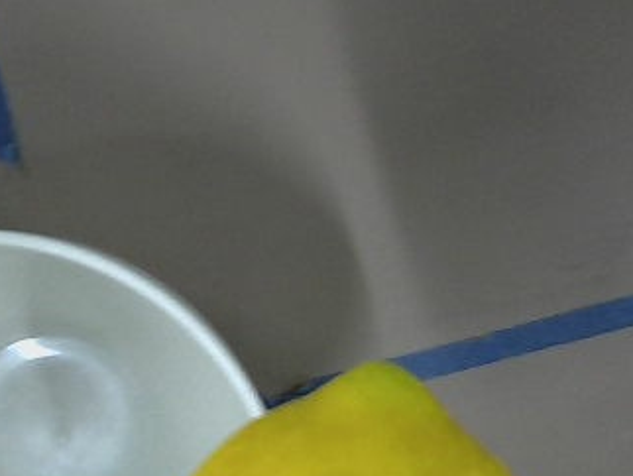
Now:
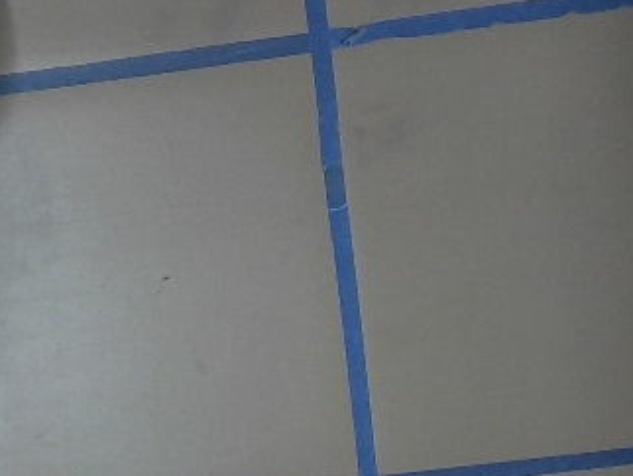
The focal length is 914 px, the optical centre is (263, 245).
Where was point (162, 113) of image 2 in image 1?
[613, 391]
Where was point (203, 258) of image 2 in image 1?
out of view
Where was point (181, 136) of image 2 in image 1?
out of view
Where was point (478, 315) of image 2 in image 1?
out of view
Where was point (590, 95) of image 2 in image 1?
out of view
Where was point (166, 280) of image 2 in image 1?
out of view
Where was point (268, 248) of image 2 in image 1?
out of view
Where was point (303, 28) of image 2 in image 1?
out of view
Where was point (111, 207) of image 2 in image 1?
out of view
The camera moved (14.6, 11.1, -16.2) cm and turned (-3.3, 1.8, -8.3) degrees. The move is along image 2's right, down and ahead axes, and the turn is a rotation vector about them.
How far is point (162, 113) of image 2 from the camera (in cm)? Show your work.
Same point in image 1: (613, 391)
Lens distortion: small
Without the rotation = (613, 391) rotated by (3.3, -1.8, 8.3) degrees = (557, 382)
Disparity in x = 557 − 162 = 395 px
Pixels from centre = 557 − 263 = 294 px
Depth = (focal length × move right − pixels from centre × move ahead) / disparity = (914 × 14.6 − 294 × (-16.2)) / 395 = (13344.4 − (-4762.8)) / 395 = 18107.2 / 395 = 45.8 cm
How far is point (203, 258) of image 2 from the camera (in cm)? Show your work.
Same point in image 1: out of view, so can't triangulate
Depth by eye ≈ 47.4 cm
